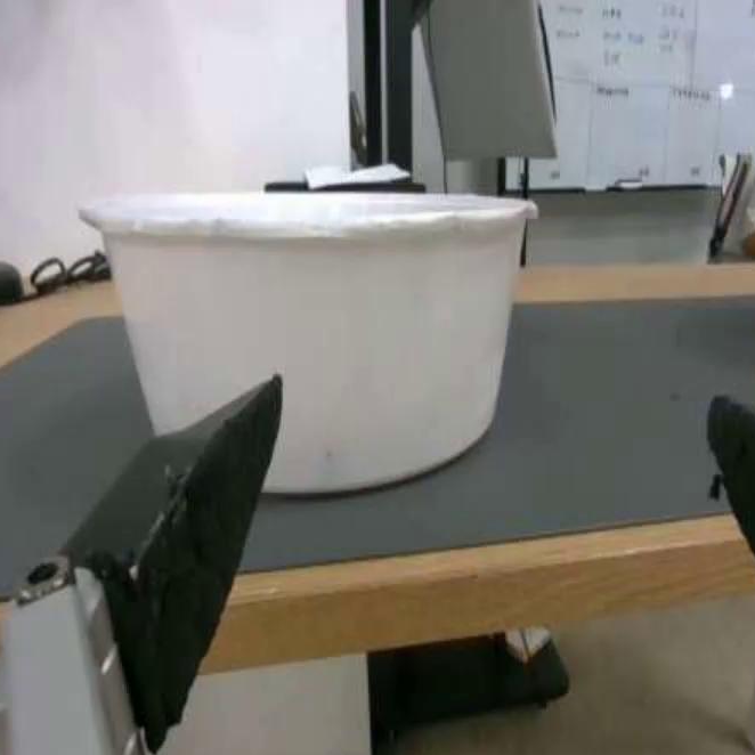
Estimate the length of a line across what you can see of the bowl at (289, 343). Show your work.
Actual span ~ 18.9 cm
Opposite edges: (130, 343), (506, 343)
Span in pixels = 506 - 130 = 376 px
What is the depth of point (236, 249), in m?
0.219
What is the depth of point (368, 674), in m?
1.217
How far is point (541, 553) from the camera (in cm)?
25.0
